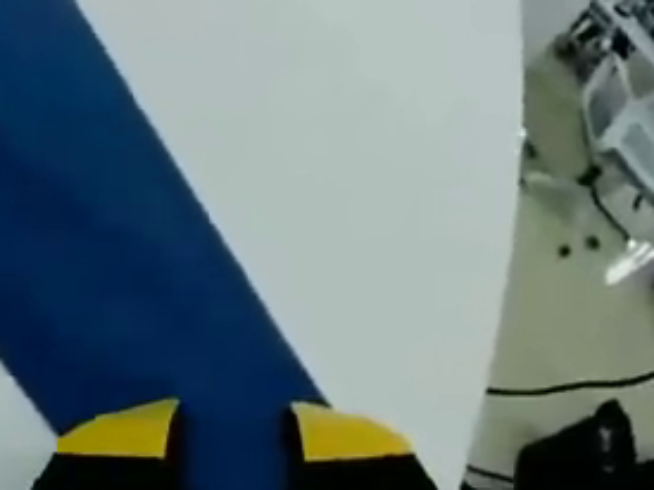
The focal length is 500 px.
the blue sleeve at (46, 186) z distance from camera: 6.5 in
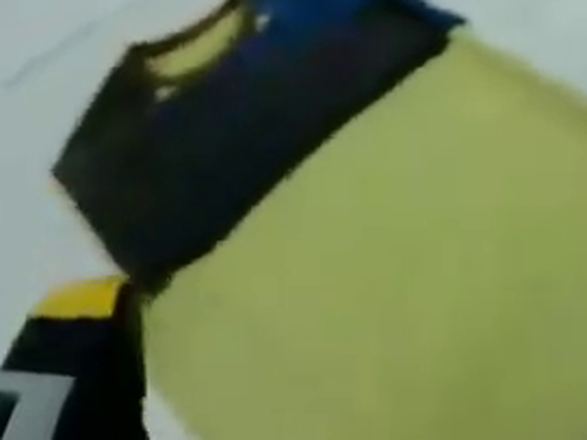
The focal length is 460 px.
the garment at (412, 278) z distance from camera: 10.3 in
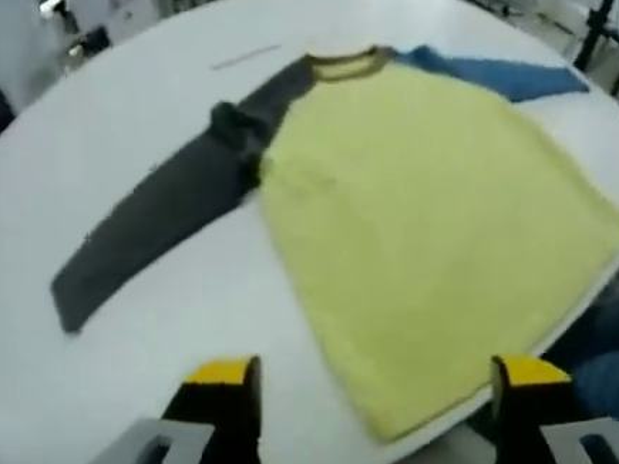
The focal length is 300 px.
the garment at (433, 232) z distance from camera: 9.4 in
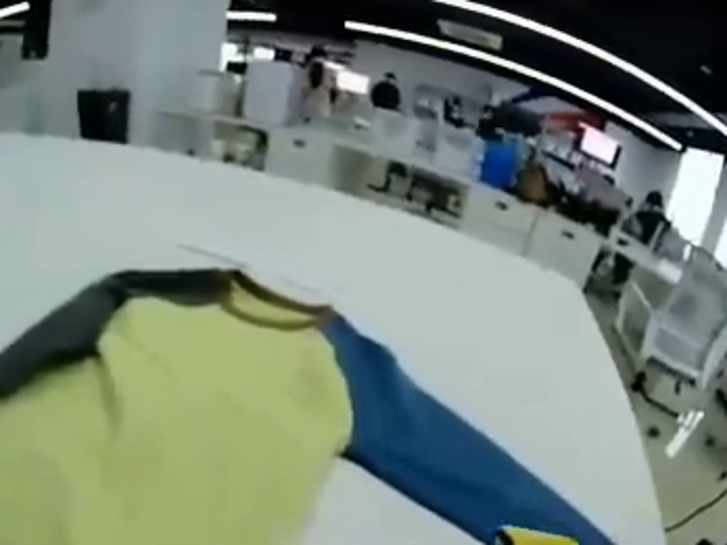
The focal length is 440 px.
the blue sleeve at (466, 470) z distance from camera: 14.2 in
